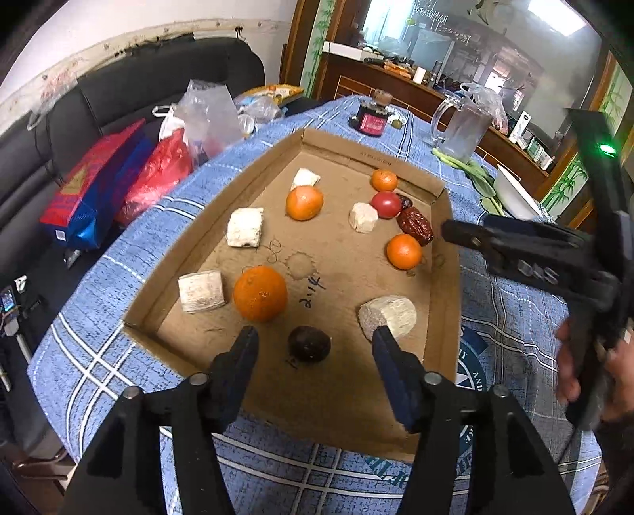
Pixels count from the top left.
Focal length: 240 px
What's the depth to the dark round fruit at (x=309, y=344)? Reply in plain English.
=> It's roughly 5.5 inches from the lens.
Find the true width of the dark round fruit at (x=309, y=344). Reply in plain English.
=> I'd say 1.0 inches.
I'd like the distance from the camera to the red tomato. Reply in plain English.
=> 9.4 inches or so.
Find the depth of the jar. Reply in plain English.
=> Approximately 14.6 inches.
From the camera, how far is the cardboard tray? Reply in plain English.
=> Somewhere near 5.6 inches.
